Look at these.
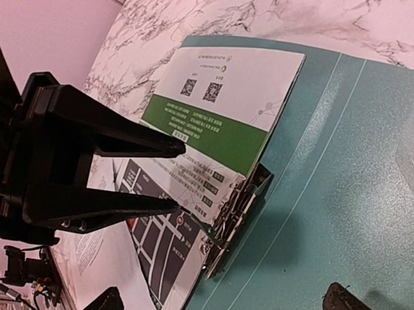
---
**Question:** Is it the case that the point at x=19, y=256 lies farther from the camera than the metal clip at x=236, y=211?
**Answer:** yes

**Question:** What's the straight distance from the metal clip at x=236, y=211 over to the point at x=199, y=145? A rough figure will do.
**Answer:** roughly 0.08 m

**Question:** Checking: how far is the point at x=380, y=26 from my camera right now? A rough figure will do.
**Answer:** roughly 0.16 m

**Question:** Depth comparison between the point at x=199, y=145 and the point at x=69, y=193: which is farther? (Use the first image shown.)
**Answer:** the point at x=199, y=145

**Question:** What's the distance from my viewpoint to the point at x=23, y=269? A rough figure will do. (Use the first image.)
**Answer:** roughly 0.50 m

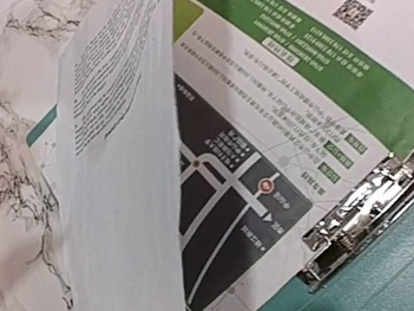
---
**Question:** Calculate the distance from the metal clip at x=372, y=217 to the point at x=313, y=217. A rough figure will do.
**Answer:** roughly 0.03 m

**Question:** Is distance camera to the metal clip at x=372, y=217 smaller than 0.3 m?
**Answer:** yes

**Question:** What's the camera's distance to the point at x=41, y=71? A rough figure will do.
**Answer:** roughly 0.33 m

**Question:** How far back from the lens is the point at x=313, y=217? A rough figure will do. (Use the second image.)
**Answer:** roughly 0.21 m

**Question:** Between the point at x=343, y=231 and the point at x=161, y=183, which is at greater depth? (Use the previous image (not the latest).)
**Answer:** the point at x=161, y=183

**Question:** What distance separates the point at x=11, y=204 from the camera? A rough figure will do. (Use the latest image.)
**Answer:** roughly 0.30 m

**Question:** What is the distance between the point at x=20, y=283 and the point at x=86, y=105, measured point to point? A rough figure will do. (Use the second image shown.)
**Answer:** roughly 0.14 m

